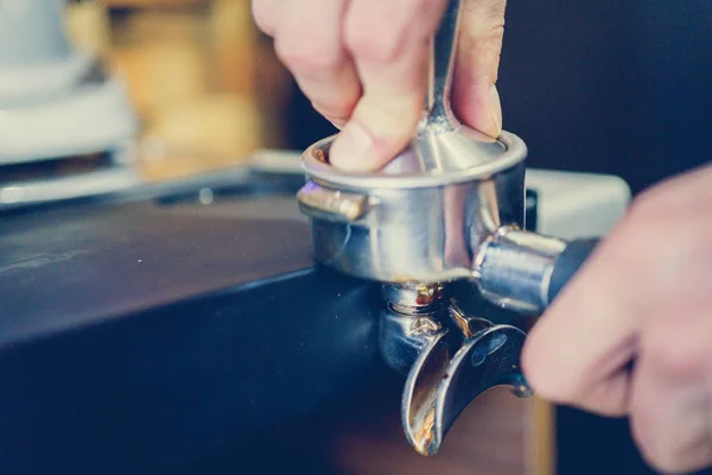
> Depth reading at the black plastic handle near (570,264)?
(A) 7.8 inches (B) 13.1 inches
B
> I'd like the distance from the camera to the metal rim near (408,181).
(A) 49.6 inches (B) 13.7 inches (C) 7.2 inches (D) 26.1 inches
B
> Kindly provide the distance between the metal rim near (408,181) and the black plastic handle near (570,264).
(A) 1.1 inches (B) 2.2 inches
B
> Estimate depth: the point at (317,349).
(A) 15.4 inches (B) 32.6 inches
A
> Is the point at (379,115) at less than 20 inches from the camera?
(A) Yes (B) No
A
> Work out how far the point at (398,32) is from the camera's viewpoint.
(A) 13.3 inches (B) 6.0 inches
A
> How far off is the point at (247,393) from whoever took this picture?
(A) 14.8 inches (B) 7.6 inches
A
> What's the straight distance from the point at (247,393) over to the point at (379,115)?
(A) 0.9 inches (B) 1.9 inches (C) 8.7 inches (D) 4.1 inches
D
